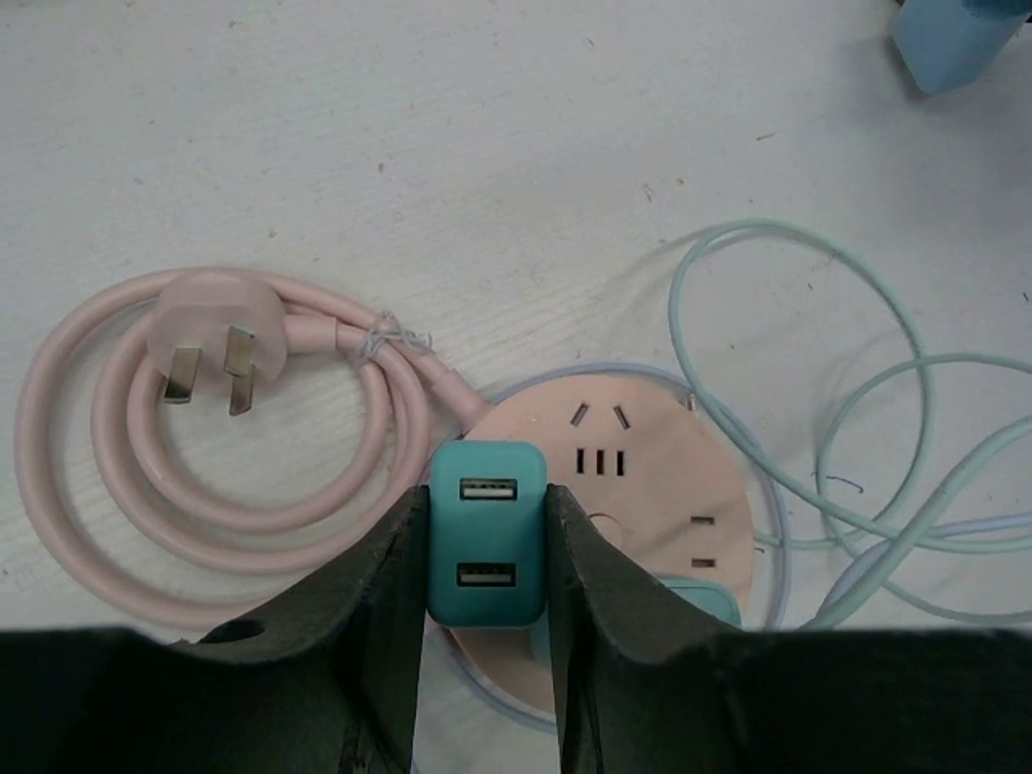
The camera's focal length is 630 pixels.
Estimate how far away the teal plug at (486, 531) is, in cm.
13.1
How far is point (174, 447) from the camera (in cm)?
19.1
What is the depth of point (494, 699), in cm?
20.0
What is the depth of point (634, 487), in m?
0.189
